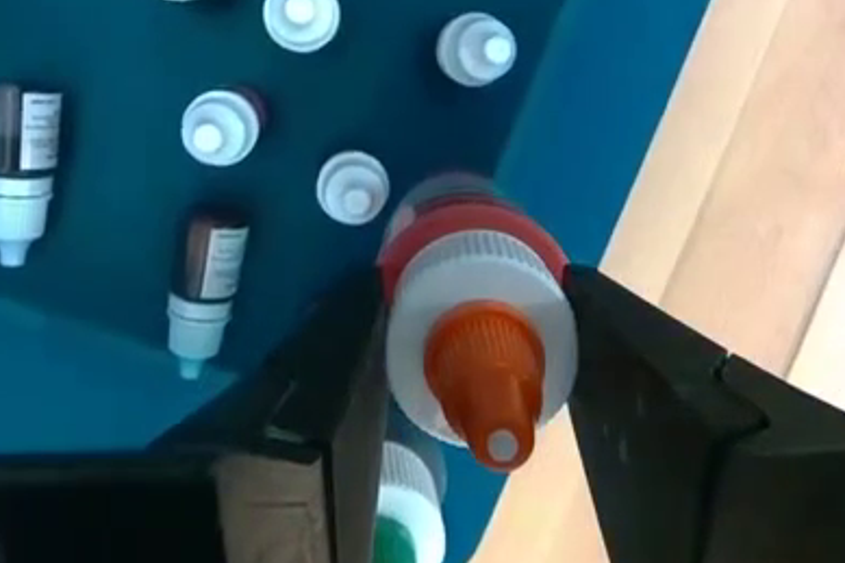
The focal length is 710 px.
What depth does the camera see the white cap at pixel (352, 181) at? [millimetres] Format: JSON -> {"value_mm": 168}
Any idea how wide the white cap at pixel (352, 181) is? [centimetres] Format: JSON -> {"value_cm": 1.7}
